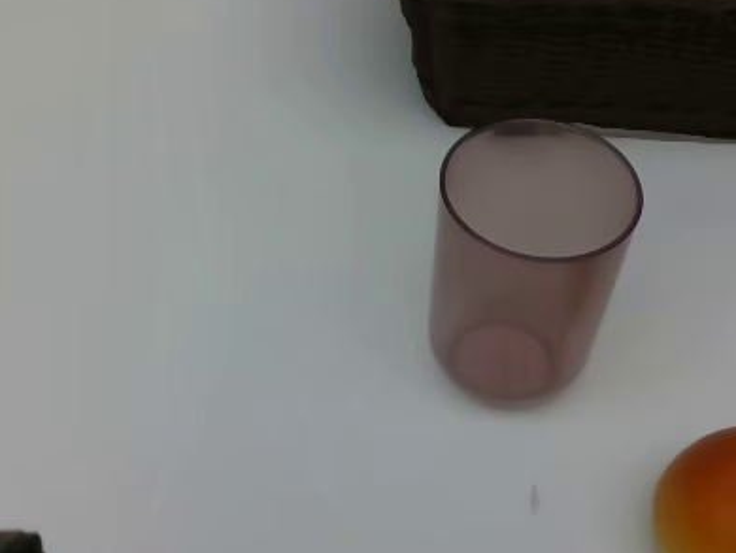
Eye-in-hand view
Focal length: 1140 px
quick q: point (x=91, y=70) under 37 centimetres from the cam? -> no
depth check: point (x=504, y=287) beyond point (x=82, y=16)? -> no
Does the camera see point (x=521, y=436) from a shorter distance than point (x=163, y=131)? -> yes
